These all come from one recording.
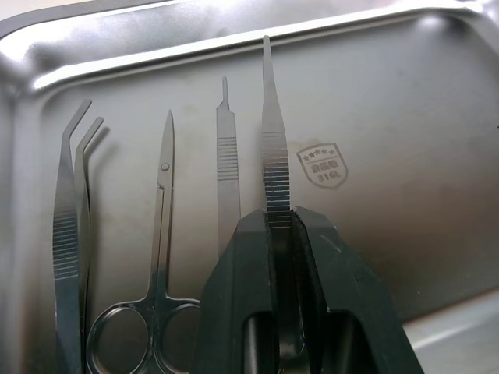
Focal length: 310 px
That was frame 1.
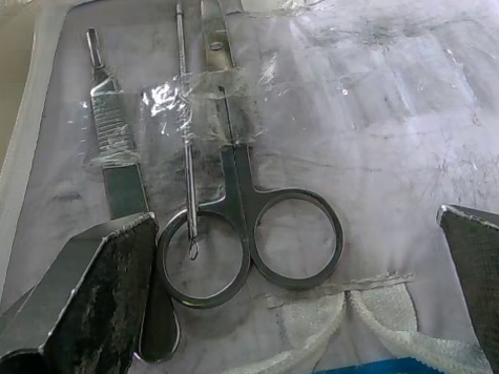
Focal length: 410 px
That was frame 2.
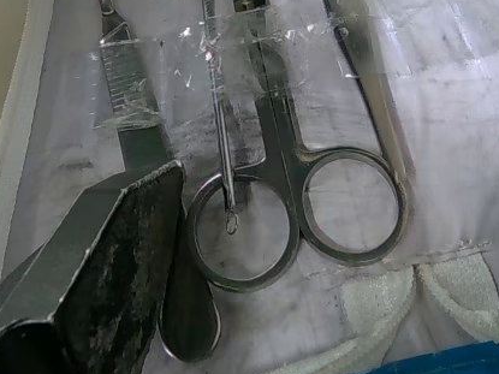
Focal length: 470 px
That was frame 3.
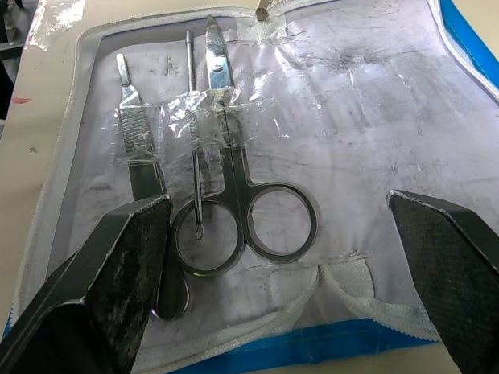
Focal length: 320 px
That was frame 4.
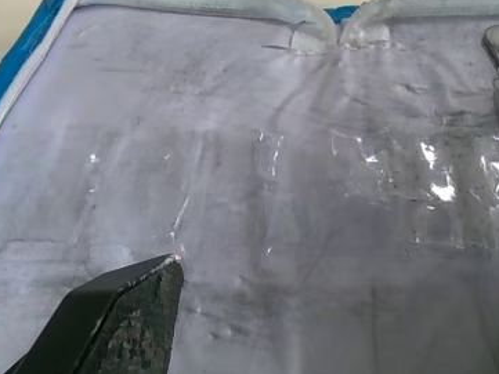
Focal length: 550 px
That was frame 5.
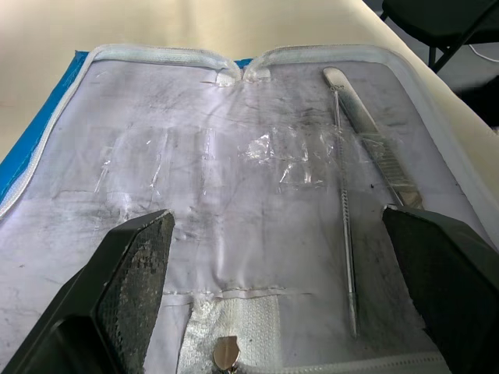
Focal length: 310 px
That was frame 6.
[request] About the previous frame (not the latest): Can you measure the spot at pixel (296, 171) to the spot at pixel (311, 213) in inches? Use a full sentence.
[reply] The 3D distance between the spot at pixel (296, 171) and the spot at pixel (311, 213) comes to 0.4 inches.
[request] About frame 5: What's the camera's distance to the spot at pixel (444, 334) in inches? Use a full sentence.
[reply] The spot at pixel (444, 334) appears at a camera distance of 3.6 inches.
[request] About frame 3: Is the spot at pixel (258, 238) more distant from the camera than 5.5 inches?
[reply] no
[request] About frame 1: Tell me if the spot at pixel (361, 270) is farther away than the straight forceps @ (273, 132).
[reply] no
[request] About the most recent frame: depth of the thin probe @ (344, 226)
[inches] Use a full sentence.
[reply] From the lens, the thin probe @ (344, 226) is about 4.0 inches away.
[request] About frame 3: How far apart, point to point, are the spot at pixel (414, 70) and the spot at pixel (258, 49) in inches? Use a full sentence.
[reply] The direct distance between the spot at pixel (414, 70) and the spot at pixel (258, 49) works out to 1.6 inches.
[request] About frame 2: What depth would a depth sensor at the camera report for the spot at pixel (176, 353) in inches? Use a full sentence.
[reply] The photo places the spot at pixel (176, 353) at a depth of 3.5 inches.
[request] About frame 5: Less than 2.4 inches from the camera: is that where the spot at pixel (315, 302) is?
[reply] no
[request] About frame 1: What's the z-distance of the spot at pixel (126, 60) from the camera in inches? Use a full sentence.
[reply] Judging by eye, the spot at pixel (126, 60) is 5.5 inches from the camera.
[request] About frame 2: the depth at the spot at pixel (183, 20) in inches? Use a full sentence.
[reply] Judging by eye, the spot at pixel (183, 20) is 6.2 inches from the camera.
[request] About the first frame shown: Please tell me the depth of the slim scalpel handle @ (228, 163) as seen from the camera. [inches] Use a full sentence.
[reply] Seen from the camera, the slim scalpel handle @ (228, 163) lies at a depth of 4.6 inches.
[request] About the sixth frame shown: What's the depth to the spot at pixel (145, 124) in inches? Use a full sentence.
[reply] The spot at pixel (145, 124) is at a depth of 5.4 inches.
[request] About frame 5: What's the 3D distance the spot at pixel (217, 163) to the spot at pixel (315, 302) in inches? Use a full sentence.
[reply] The segment joining the spot at pixel (217, 163) and the spot at pixel (315, 302) has a length of 1.6 inches.
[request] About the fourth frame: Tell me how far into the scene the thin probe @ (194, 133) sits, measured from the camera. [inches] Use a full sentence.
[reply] The depth of the thin probe @ (194, 133) is 4.8 inches.
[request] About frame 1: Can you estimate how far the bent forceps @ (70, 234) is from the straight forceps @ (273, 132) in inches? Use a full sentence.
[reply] Measured point to point, the straight forceps @ (273, 132) and the bent forceps @ (70, 234) are 3.2 inches apart.
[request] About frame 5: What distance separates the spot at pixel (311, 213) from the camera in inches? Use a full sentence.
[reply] The distance between the camera and the spot at pixel (311, 213) comes out to 4.4 inches.
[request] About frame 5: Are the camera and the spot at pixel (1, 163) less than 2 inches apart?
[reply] no
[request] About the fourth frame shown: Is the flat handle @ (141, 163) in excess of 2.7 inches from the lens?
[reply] yes
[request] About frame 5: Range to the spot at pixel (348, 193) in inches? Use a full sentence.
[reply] The spot at pixel (348, 193) lies at roughly 4.4 inches from the camera.
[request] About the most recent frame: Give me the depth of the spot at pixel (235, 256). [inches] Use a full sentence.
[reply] Measured from the camera, the spot at pixel (235, 256) is 3.9 inches away.
